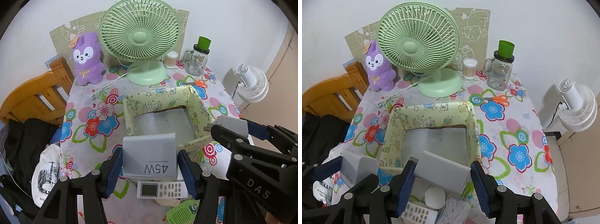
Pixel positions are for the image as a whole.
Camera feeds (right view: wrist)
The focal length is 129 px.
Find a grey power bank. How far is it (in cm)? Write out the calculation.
Pixel: (442, 173)
Edge pixels: (436, 186), (446, 159)
Size in pixels = √((446 - 436)² + (186 - 159)²) = 29 px
Real size ≈ 2.4 cm
Distance from the camera = focal length · real size / size in pixels = 129 · 2.4 / 29 = 10.7 cm
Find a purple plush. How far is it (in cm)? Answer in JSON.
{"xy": [379, 69], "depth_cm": 41.3}
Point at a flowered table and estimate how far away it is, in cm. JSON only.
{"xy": [524, 134], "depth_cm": 34.1}
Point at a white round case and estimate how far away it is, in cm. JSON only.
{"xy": [435, 197], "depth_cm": 26.4}
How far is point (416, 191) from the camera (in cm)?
28.9
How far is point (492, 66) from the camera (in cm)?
37.9
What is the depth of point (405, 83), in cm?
50.5
